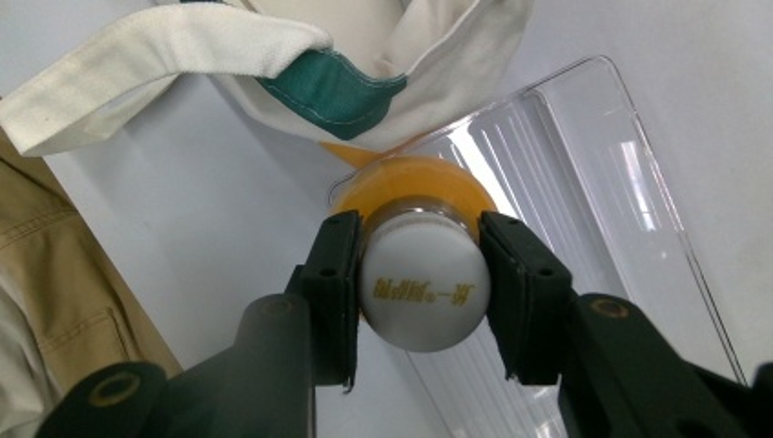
Would you mind estimating how wide the white cap @ <425, 289> is? Give it in inches. Leave out the unit.

1.1

need distance the white cap @ <425, 289> to the bag @ <356, 72>
Give it in inches. Leave out the unit.

3.5

nearer the camera? the white cap @ <425, 289> or the bag @ <356, 72>

white cap

How far is the bottle @ <425, 322> from me, looking through this camera? Give it in inches. Leave out the unit.

3.5

